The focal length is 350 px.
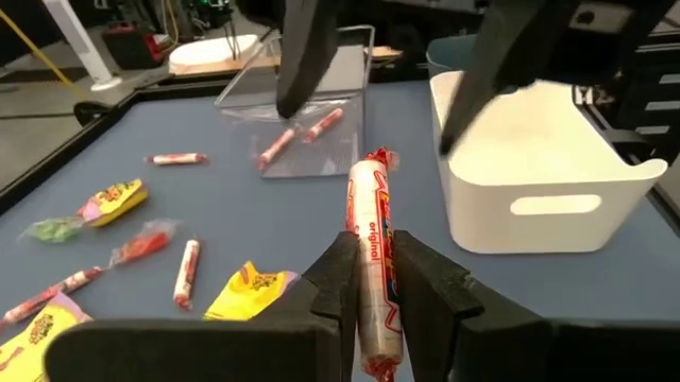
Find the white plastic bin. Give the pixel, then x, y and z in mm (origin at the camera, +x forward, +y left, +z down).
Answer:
(543, 169), at (350, -205, -26)

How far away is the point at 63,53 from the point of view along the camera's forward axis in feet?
13.78

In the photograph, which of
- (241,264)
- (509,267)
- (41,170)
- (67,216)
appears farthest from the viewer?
(41,170)

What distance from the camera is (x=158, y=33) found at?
154.55 inches

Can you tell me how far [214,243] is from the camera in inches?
13.40

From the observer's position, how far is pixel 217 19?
449.9cm

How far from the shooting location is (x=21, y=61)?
4207 mm

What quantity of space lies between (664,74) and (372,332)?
0.65 m

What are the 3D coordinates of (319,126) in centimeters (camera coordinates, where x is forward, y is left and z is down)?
(34.3, 2.3, -6.7)

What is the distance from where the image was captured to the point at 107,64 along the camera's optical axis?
365.0 cm

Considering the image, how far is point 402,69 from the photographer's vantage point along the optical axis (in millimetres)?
565

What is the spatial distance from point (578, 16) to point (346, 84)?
411mm

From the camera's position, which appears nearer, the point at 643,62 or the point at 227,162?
the point at 227,162

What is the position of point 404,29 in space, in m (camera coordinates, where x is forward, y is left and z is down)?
(0.171, -0.031, -0.083)

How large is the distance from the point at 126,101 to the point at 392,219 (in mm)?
579

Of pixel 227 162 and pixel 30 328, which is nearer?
pixel 30 328

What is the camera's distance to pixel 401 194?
1.173 feet

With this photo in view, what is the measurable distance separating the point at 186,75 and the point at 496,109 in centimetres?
59.3
